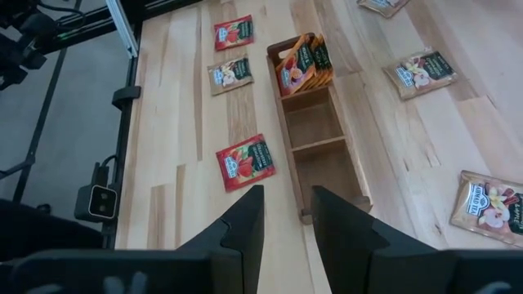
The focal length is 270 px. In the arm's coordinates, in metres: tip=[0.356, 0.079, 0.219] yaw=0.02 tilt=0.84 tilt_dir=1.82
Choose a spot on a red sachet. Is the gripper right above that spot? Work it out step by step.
Red sachet: pixel (245, 162)
Going straight down, the gripper lands at: (320, 247)
Offset right in the image ≈ -0.094 m
Offset up in the image ≈ 0.115 m
Image right, in the arm's axes = (cos(yaw), sin(yaw)) = (cos(0.02), sin(0.02)) = (1.000, 0.020)
Image up, in the arm's axes = (-sin(yaw), cos(yaw)) = (-0.020, 1.000)
Move = offset right × image right + offset up × image up = -0.094 × (1.000, 0.020) + 0.115 × (-0.020, 1.000) = (-0.096, 0.113) m
Target = tip + move = (0.356, 0.079) + (-0.096, 0.113) = (0.260, 0.192) m
Length of the move = √((-0.096)² + 0.113²) = 0.148 m
Lined up (within 0.02 m)? 0.148 ≥ 0.02, so no
